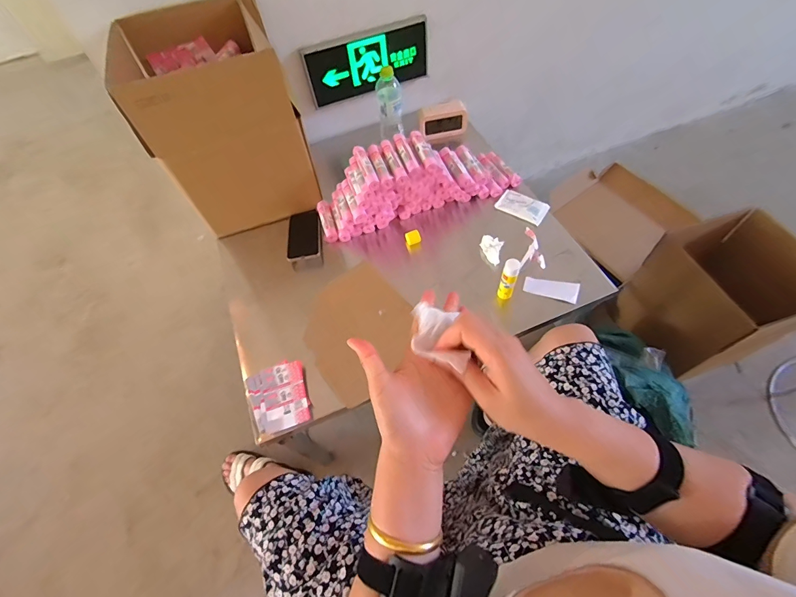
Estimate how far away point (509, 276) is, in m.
0.76
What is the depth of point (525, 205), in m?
0.93
